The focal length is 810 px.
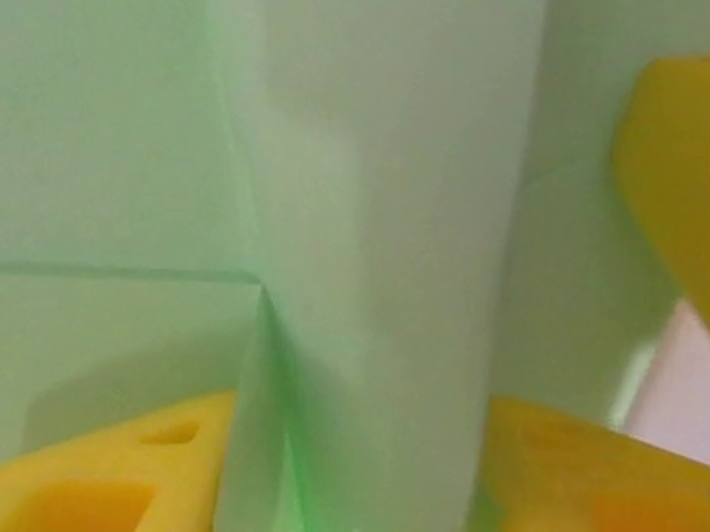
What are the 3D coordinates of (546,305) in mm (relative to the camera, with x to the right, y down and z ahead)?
(25, 5, 105)

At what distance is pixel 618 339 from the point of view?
0.11m

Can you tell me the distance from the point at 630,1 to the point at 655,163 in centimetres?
2.4

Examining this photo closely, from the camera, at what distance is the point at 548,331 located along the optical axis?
4.16 inches

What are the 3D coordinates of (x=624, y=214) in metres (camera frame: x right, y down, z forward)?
(0.035, -0.007, 0.104)

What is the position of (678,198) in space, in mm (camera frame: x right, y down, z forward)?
(33, -7, 82)

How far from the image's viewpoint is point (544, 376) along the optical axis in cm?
10.7

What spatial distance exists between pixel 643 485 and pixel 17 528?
2.10 inches

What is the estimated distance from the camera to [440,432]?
83mm

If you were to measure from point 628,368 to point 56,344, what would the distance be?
7.4 cm

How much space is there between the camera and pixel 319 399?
3.46 inches

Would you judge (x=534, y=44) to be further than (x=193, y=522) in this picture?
Yes

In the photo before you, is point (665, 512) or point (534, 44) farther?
point (534, 44)

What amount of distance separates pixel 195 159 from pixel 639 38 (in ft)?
0.18

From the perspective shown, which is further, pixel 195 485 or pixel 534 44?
pixel 534 44

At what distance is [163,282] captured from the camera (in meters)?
0.09

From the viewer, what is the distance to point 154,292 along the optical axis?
0.304 ft

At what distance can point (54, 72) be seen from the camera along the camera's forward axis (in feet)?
0.28

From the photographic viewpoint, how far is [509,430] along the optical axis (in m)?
0.08

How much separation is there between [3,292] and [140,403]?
20 millimetres
